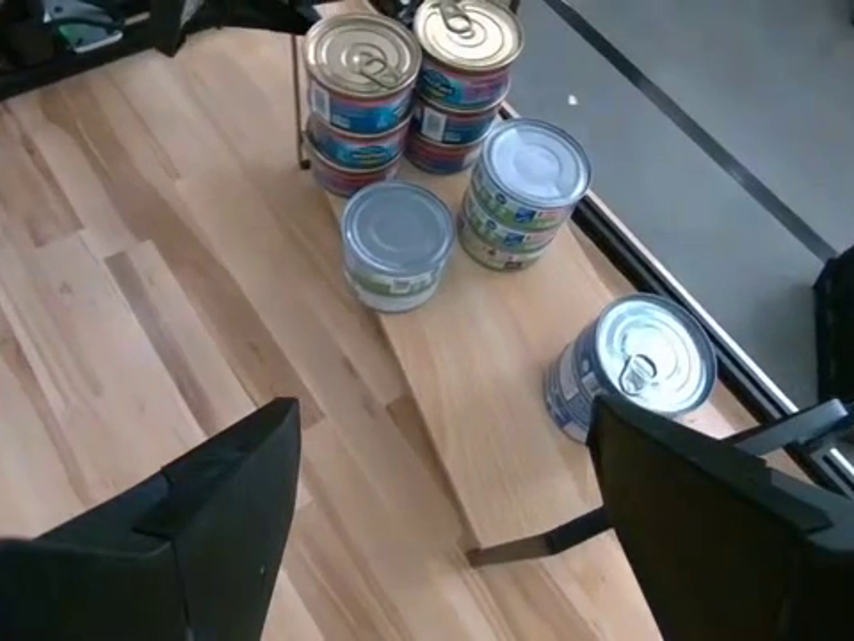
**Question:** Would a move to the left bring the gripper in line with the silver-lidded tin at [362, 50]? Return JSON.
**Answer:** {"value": true}

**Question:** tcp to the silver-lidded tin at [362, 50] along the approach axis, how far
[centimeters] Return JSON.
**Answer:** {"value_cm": 37.4}

